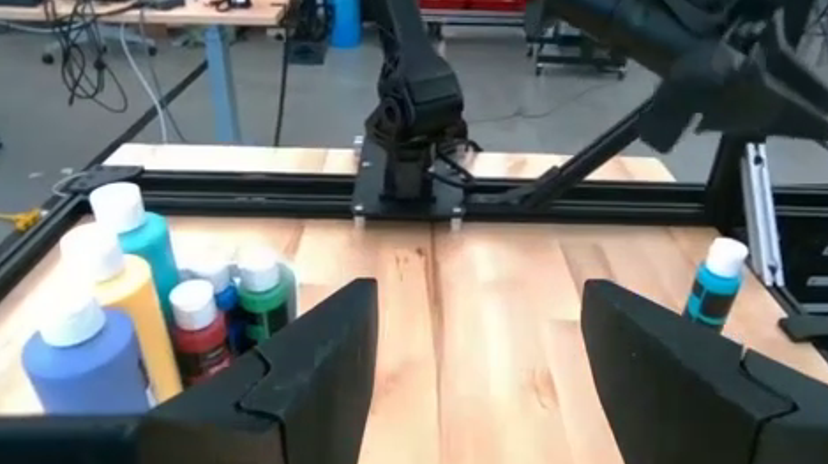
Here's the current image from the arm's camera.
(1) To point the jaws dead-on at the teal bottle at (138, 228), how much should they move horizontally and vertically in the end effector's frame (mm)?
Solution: left 196, then down 78
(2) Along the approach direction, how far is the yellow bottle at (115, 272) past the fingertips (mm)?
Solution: 189
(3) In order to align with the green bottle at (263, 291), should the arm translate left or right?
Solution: left
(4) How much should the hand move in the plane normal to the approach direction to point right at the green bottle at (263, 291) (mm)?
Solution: left 131, then down 138
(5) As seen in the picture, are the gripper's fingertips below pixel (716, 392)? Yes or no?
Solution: no
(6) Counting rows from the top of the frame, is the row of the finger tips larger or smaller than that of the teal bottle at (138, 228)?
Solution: larger
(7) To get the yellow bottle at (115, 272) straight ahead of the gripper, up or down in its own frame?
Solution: down
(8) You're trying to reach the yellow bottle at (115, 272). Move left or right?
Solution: left
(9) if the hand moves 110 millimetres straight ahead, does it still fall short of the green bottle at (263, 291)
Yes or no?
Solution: yes
